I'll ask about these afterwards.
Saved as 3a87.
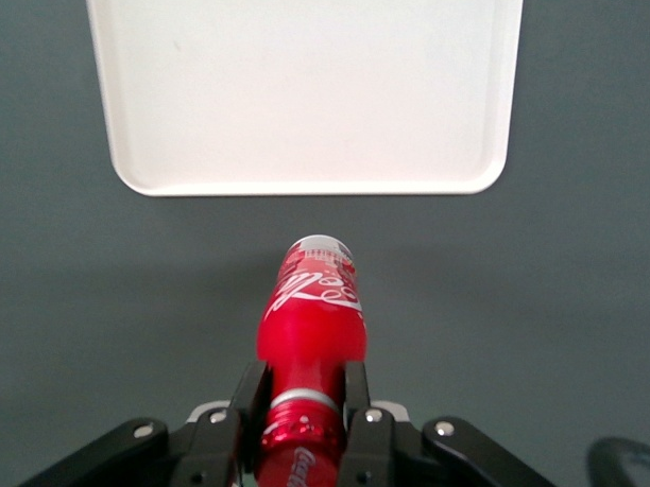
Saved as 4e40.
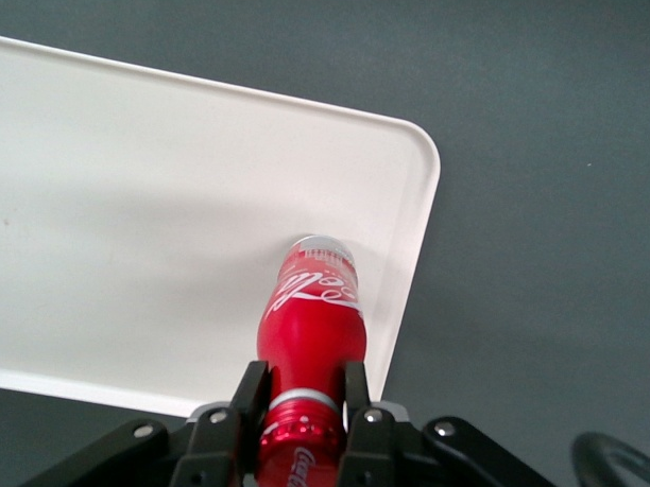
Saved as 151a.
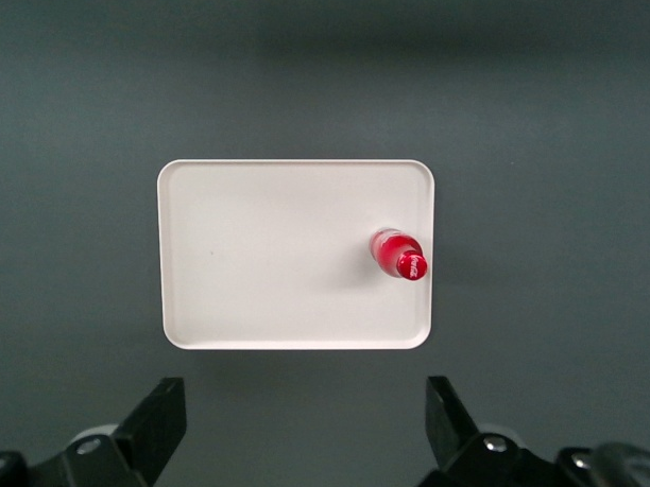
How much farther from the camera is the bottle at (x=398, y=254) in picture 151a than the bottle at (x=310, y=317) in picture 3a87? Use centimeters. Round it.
26 centimeters.
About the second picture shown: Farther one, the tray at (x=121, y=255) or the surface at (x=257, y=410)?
The tray at (x=121, y=255).
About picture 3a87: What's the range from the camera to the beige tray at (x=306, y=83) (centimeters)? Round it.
36 centimeters.
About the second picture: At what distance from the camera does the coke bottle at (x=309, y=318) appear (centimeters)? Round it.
17 centimeters.
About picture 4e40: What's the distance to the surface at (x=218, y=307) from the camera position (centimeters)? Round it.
32 centimeters.
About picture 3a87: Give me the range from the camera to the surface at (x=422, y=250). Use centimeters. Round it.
41 centimeters.
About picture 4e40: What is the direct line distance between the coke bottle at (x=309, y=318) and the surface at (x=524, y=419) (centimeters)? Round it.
29 centimeters.
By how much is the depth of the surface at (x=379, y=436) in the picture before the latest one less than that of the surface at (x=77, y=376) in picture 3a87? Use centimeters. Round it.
35 centimeters.
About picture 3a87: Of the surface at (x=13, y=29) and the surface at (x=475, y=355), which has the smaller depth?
The surface at (x=13, y=29).
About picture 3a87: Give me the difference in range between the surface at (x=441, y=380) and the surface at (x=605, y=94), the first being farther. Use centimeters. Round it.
9 centimeters.
